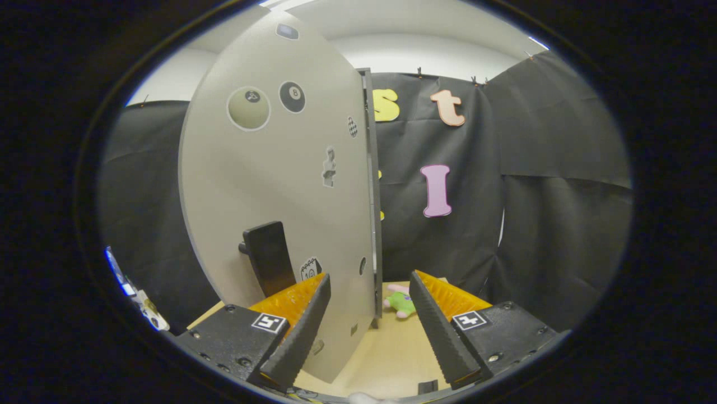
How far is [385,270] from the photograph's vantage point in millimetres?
1033

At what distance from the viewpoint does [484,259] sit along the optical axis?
0.96 meters

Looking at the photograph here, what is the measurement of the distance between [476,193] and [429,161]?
1.141 feet

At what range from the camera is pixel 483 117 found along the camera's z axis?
2.659 ft

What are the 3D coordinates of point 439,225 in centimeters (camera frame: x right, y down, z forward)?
(41.9, 10.1, 95.5)

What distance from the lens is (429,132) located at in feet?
2.86

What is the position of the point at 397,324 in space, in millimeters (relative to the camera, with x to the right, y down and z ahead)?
(134, 521, 586)

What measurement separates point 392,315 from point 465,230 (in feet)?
2.20

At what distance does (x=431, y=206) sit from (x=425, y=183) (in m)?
0.14

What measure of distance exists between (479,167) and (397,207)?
0.56 metres

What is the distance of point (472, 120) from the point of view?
0.82 metres

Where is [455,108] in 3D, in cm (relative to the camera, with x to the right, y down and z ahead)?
(54.0, -68.2, 82.2)

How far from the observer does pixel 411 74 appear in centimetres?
80.6

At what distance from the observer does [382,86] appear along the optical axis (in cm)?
84.1

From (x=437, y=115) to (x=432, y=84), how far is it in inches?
10.80

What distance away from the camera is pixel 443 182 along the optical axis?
906mm

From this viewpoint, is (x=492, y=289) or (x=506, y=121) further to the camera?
(x=492, y=289)

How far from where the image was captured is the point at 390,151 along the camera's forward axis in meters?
0.91

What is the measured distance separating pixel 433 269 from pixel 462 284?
0.30 meters
